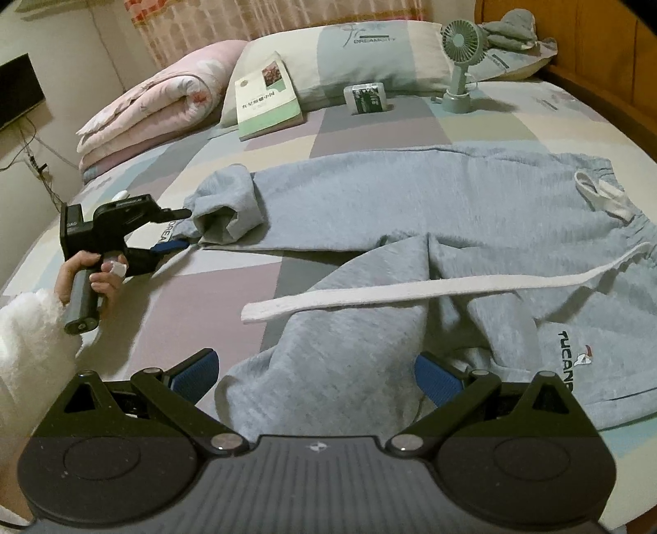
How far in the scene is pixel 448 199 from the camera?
1.075ft

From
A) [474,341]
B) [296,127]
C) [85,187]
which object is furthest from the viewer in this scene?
[85,187]

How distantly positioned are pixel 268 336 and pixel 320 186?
0.240 m

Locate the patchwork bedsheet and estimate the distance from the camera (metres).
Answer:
[230, 284], 0.337 metres

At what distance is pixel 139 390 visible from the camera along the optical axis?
0.244 ft

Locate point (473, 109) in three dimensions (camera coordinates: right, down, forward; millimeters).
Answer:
(319, -356, 504)

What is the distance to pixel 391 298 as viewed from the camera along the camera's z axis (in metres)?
0.164

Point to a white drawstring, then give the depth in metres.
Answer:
(411,292), 0.167 metres

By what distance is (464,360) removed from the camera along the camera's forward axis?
0.632 ft

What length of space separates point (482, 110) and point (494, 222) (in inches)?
15.44

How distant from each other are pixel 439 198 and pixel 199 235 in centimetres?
31.9

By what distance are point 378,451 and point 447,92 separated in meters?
0.668

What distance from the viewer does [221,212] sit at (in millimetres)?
384

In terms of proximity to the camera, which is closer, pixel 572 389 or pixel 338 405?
pixel 338 405

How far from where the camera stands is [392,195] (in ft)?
1.180

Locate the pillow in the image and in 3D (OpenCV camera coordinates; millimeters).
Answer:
(370,54), at (123, -553, 587)

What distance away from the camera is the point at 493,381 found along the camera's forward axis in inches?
3.15

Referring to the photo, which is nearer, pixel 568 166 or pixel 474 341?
pixel 474 341

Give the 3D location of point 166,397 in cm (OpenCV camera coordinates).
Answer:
(-4.1, 3.1, 7.2)

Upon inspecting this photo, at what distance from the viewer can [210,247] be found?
39.8 cm
